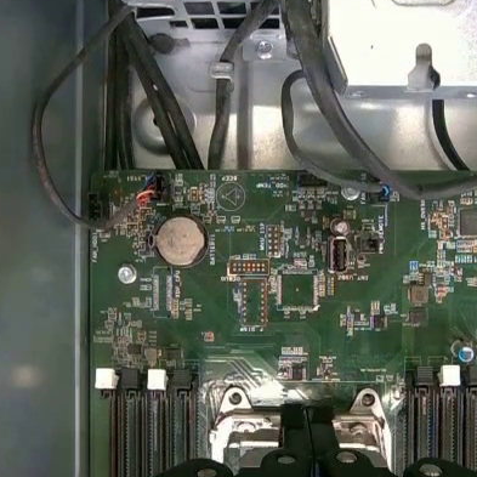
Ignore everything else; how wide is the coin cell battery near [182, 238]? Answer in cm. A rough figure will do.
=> My estimate is 2 centimeters.
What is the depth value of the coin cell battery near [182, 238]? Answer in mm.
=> About 198 millimeters from the camera.
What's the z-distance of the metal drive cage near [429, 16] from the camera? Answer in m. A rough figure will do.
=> Looks like 0.12 meters.
